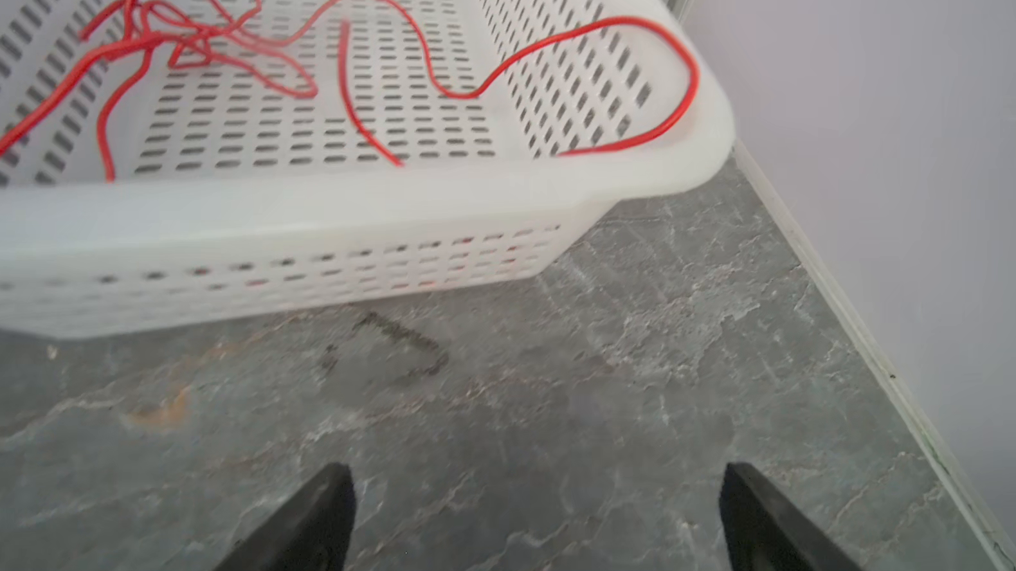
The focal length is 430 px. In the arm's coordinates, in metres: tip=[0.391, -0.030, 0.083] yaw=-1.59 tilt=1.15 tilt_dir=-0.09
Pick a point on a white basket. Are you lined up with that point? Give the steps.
White basket: at (253, 214)
Where the gripper would land, going straight down: (499, 533)
Error right in the picture ≈ -0.060 m
Error up in the picture ≈ 0.037 m
Picture right, in the arm's axes = (cos(yaw), sin(yaw)) = (cos(-1.59), sin(-1.59)) = (-0.019, -1.000)
Picture up, in the arm's axes = (-sin(yaw), cos(yaw)) = (1.000, -0.019)
Move = error right × picture right + error up × picture up = -0.060 × (-0.019, -1.000) + 0.037 × (1.000, -0.019) = (0.038, 0.059) m
New position = tip + move = (0.391, -0.030) + (0.038, 0.059) = (0.429, 0.029) m
Length of the move = √(0.038² + 0.059²) = 0.070 m
Lined up (within 0.02 m)? 0.070 ≥ 0.02, so no
